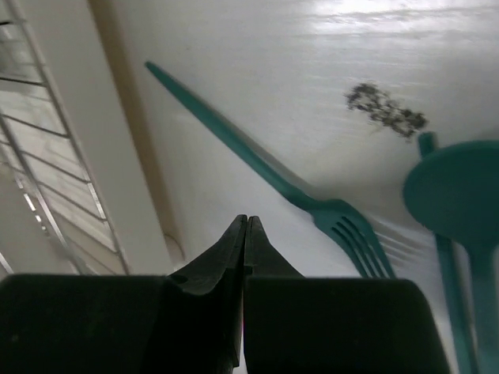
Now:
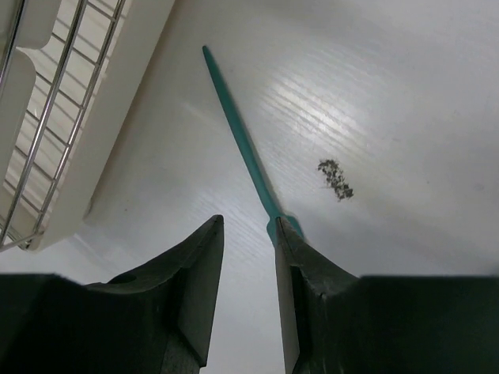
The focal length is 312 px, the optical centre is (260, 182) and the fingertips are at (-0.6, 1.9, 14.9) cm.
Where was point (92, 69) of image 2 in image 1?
[69, 143]
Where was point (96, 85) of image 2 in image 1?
[82, 155]
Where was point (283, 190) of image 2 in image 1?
[323, 163]
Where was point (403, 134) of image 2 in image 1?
out of view
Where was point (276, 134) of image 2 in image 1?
[274, 97]
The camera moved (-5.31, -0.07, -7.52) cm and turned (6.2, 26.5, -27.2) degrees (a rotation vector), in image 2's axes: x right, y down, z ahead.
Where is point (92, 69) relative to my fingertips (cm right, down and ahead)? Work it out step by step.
In image 1: (69, 143)
Lens distortion: small
Corrected for the turn = (69, 143) rotated by (-6.2, -26.5, 27.2) degrees = (-152, -4)
Parallax in x = -152 - 92 = -244 px
Pixels from centre = -152 - 260 = -412 px
Depth = (focal length * move right - pixels from centre * move ahead) / parallax = (312 * (-5.31) - (-412) * (-7.52)) / (-244) = (-1656.72 - 3098.24) / (-244) = -4754.96 / (-244) = 19.5 cm
Right of the camera: about -10.6 cm
Down from the camera: about -7.2 cm
From the fingertips = (right, down, depth) - fingertips = (-10.6, -7.2, 19.5) - (-0.6, 1.9, 14.9) = (-10.0, -9.1, 4.6) cm
Between the fingers? no
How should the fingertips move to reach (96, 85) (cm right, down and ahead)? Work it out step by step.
In image 1: (82, 155)
Lens distortion: small
Corrected for the turn = (82, 155) rotated by (-6.2, -26.5, 27.2) degrees = (-139, 23)
Parallax in x = -139 - 96 = -235 px
Pixels from centre = -139 - 260 = -399 px
Depth = (focal length * move right - pixels from centre * move ahead) / parallax = (312 * (-5.31) - (-399) * (-7.52)) / (-235) = (-1656.72 - 3000.48) / (-235) = -4657.2 / (-235) = 19.8 cm
Right of the camera: about -10.6 cm
Down from the camera: about -6.3 cm
From the fingertips = (right, down, depth) - fingertips = (-10.6, -6.3, 19.8) - (-0.6, 1.9, 14.9) = (-10.0, -8.2, 4.9) cm
Between the fingers? no
